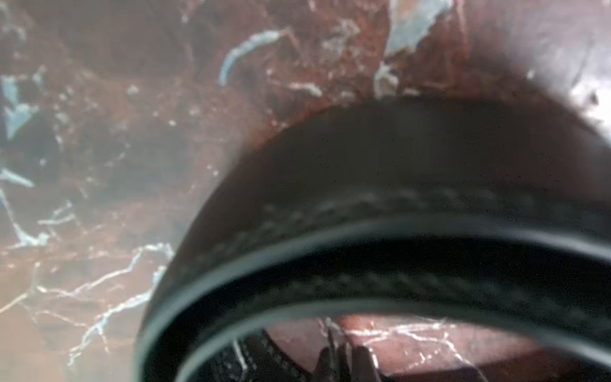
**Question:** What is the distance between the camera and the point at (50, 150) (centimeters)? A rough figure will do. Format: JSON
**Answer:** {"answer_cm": 10}

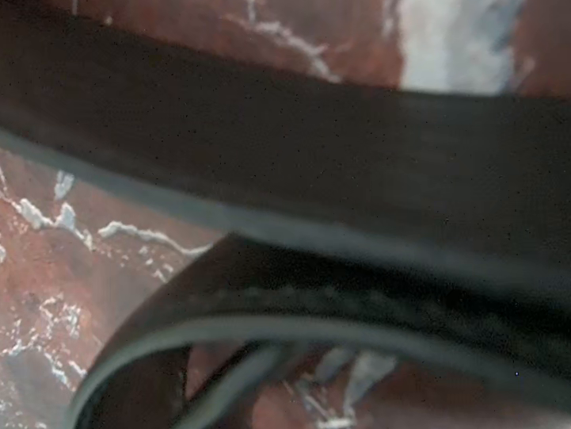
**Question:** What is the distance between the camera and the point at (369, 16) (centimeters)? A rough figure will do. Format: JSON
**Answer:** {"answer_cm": 7}

